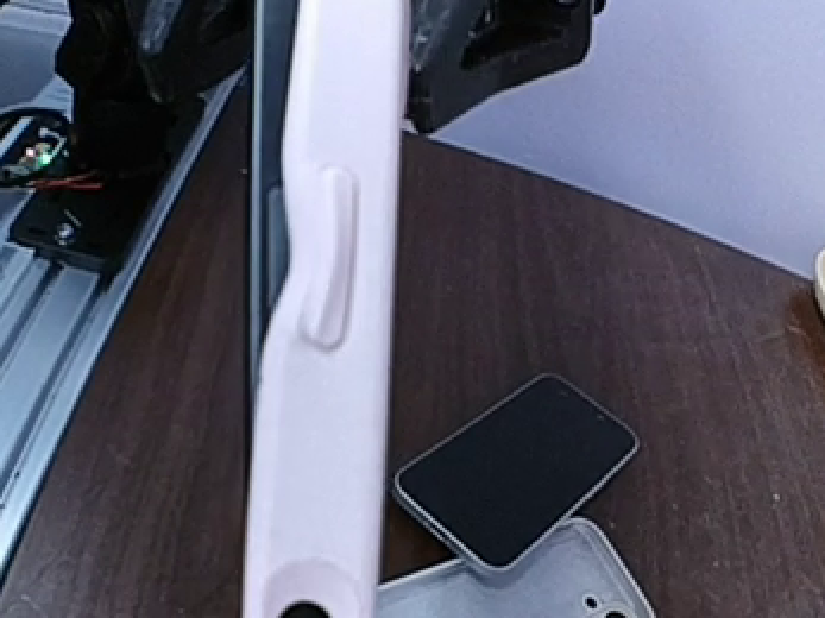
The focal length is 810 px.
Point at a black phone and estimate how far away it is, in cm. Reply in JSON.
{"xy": [500, 483], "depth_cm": 38.6}
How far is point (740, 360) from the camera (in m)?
0.522
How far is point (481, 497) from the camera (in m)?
0.378
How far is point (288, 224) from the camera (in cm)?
7.5
